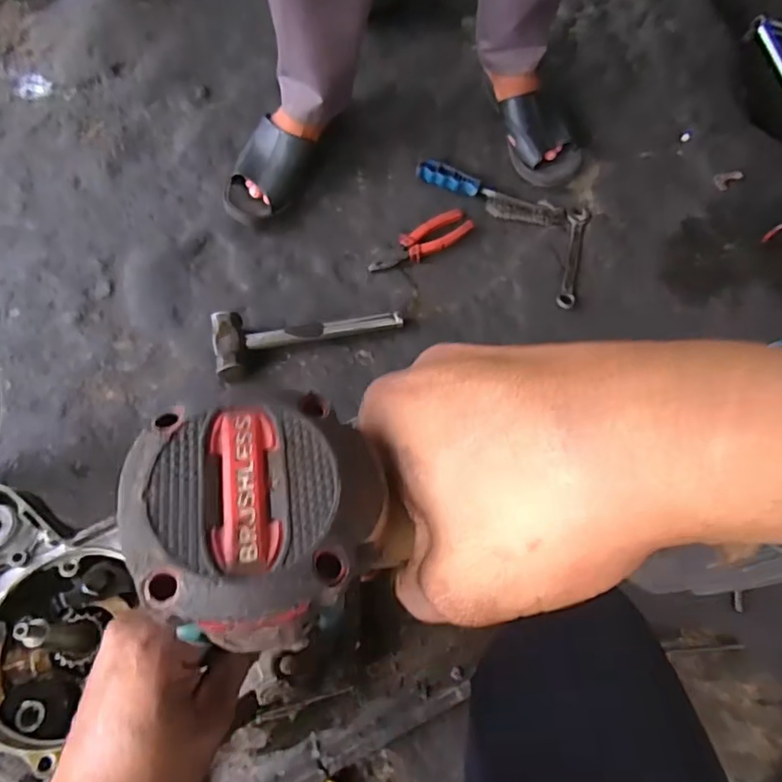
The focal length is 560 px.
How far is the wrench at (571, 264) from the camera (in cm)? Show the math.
Opposite edges: (578, 208), (567, 310)
Actual span across the view ≈ 15.6 cm
Apparent span = √((578 − 567)² + (310 − 208)²) = 103 px
Distance = focal length × actual span ÷ apparent span = 560 × 15.6 ÷ 103 = 84.8 cm
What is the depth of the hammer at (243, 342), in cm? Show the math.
Opposite edges: (211, 325), (404, 325)
Actual span across the view ≈ 27.3 cm
Apparent span = 404 − 211 = 193 px
Distance = focal length × actual span ÷ apparent span = 560 × 27.3 ÷ 193 = 79.2 cm
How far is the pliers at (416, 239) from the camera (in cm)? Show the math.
Opposite edges: (367, 270), (470, 219)
Actual span across the view ≈ 17.9 cm
Apparent span = √((470 − 367)² + (270 − 219)²) = 115 px
Distance = focal length × actual span ÷ apparent span = 560 × 17.9 ÷ 115 = 87.2 cm
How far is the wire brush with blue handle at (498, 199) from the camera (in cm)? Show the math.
Opposite edges: (416, 167), (563, 224)
Actual span across the view ≈ 24.9 cm
Apparent span = √((563 − 416)² + (224 − 167)²) = 158 px
Distance = focal length × actual span ÷ apparent span = 560 × 24.9 ÷ 158 = 88.3 cm
